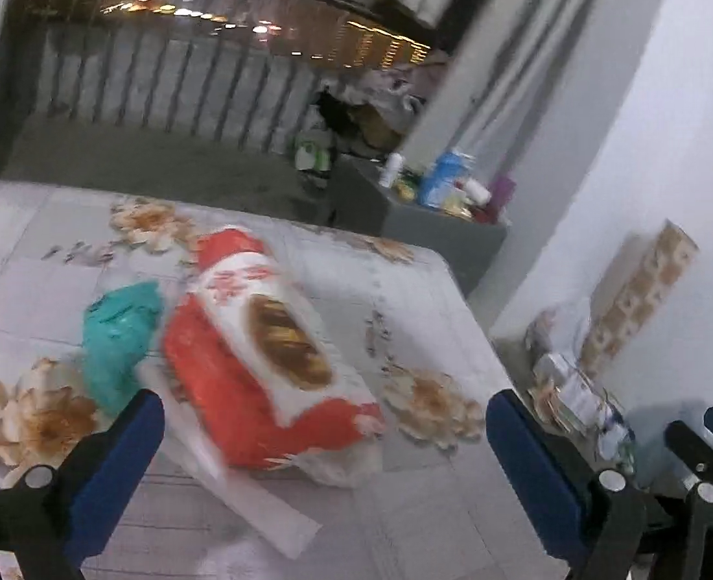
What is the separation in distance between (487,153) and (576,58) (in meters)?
0.552

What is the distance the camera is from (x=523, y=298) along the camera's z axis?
1.421 m

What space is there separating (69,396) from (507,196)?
131.9 centimetres

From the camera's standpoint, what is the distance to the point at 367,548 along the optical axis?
0.701 ft

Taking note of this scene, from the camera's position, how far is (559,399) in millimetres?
1221

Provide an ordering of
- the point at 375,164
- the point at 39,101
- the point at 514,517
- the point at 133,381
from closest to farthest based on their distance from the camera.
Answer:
the point at 133,381
the point at 514,517
the point at 375,164
the point at 39,101

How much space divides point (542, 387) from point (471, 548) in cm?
120.0

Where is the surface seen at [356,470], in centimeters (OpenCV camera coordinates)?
(0.2, 12.4, 25.5)

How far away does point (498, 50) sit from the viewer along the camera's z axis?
3.718 ft

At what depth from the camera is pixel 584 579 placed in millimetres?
42

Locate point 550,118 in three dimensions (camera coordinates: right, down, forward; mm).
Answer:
(742, -633, 1267)

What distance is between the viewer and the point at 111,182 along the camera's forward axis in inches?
53.72

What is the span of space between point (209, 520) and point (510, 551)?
22.3 cm

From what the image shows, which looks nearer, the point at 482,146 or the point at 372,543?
the point at 372,543

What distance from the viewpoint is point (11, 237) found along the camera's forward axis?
276 mm

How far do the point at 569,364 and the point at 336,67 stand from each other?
194.1 centimetres

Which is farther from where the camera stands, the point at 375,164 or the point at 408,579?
the point at 375,164

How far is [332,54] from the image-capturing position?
1983 mm

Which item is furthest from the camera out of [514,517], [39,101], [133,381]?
[39,101]

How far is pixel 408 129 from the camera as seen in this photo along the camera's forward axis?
139.1 centimetres

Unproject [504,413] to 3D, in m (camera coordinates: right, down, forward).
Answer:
(0.041, 0.034, 0.101)

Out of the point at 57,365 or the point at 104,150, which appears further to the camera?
the point at 104,150

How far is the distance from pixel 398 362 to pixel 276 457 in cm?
19.7
